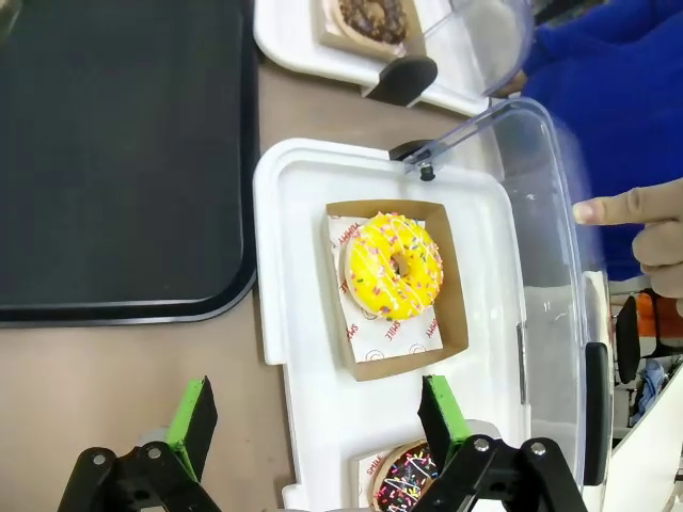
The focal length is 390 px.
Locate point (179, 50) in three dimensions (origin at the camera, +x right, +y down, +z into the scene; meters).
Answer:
(-0.148, -0.195, 0.293)

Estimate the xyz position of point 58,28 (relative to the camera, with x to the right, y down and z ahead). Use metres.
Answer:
(-0.264, -0.220, 0.237)

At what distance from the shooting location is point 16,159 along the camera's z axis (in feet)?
0.715

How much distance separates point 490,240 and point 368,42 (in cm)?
26.6

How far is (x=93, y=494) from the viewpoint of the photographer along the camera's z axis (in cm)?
6.8

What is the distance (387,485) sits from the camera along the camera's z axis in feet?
0.947

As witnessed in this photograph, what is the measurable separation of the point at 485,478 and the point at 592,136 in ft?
1.827

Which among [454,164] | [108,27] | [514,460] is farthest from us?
[454,164]

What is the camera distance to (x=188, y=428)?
10.7cm

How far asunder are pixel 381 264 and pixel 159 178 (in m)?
0.190

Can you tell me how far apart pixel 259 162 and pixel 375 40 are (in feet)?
0.686

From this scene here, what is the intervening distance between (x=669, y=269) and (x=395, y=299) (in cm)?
20.7

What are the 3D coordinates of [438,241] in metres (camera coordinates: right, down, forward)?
(0.093, -0.021, 0.363)

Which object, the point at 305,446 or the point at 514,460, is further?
the point at 305,446

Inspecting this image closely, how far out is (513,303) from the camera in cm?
42.1

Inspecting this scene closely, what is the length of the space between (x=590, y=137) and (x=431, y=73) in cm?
29.6

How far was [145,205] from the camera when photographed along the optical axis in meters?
0.267

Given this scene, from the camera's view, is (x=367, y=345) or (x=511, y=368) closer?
(x=367, y=345)

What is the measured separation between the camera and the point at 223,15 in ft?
1.041

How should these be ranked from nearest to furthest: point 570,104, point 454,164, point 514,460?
point 514,460 → point 454,164 → point 570,104

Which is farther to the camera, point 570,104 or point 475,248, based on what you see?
point 570,104

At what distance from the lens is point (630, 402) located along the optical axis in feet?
5.259

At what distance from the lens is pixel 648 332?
5.124 feet
